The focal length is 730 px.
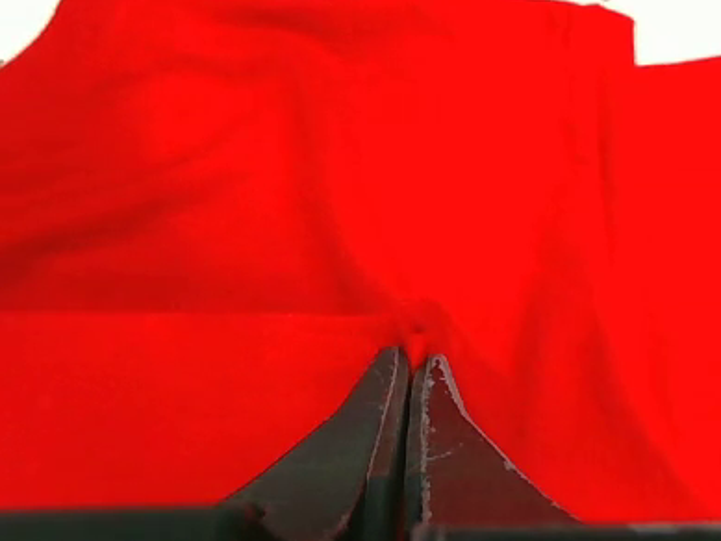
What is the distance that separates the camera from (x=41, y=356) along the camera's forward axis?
0.208 metres

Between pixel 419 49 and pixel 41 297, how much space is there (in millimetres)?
135

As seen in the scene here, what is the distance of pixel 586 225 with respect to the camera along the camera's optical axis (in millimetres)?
220

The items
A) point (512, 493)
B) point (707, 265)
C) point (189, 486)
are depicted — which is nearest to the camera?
point (512, 493)

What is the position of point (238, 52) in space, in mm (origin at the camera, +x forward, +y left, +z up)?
(232, 38, 69)

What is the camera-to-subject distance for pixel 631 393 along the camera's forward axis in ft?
0.697

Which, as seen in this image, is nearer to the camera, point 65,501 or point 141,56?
point 65,501

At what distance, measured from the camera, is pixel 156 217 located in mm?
219

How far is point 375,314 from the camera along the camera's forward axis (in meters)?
0.208

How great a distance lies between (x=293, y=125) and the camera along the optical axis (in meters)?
0.228

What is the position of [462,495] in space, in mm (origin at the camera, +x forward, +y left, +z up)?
(78, -11, -24)

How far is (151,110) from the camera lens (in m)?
0.226

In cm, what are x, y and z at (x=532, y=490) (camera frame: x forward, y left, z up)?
(8.0, -1.9, -2.5)

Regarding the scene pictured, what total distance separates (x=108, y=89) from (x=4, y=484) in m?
0.114

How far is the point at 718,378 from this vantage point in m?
0.213

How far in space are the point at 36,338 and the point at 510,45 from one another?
0.544ft

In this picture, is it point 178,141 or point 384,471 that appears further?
point 178,141

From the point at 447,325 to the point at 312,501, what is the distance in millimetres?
135

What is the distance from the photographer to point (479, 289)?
21.5 cm

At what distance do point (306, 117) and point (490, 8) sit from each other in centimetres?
7.1

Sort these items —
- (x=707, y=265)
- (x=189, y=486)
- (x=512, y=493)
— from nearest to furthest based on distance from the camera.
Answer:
(x=512, y=493) → (x=189, y=486) → (x=707, y=265)

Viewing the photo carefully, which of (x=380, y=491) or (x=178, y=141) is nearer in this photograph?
(x=380, y=491)

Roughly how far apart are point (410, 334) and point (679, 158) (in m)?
0.108
